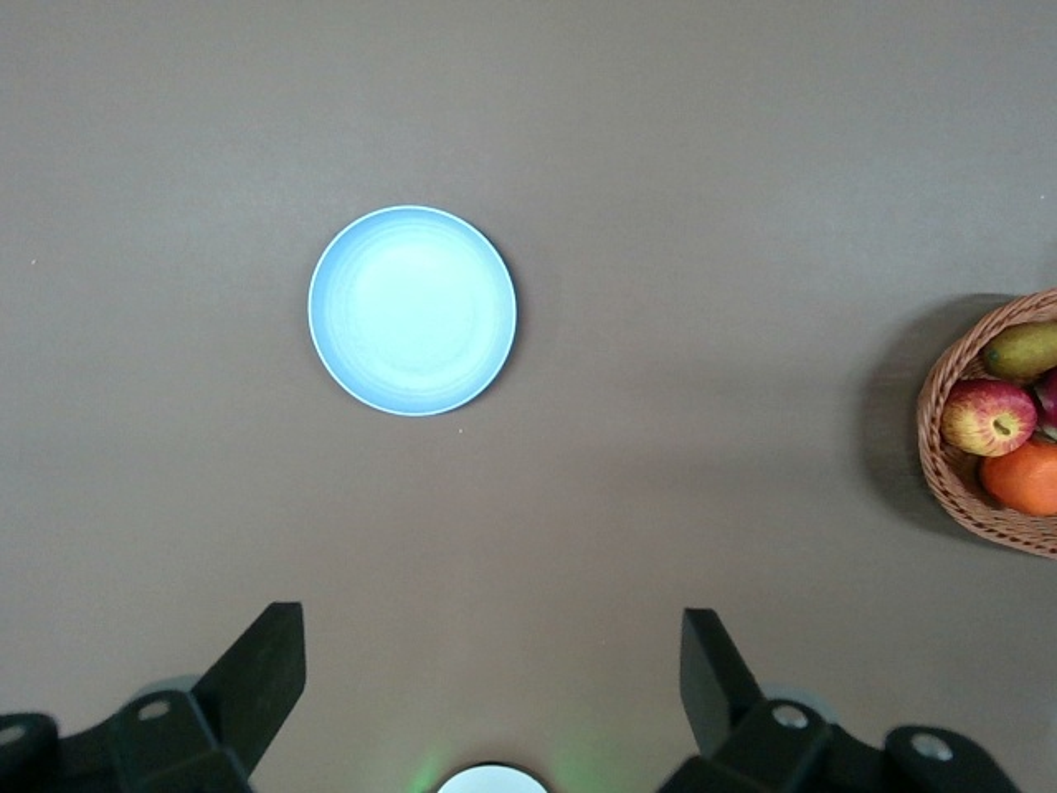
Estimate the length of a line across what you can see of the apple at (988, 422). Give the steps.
True size: about 7.1 cm
Edges: (988, 379), (988, 456)
Apparent size = 456 - 379 = 77 px
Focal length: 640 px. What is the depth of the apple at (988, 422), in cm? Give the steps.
Distance = focal length * true size / apparent size = 640 * 7.1 / 77 = 59.0 cm
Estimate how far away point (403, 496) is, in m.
0.669
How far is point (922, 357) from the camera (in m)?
0.636
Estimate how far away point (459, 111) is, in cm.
60.0
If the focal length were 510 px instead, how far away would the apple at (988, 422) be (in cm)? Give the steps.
Distance = focal length * true size / apparent size = 510 * 7.1 / 77 = 47.0 cm
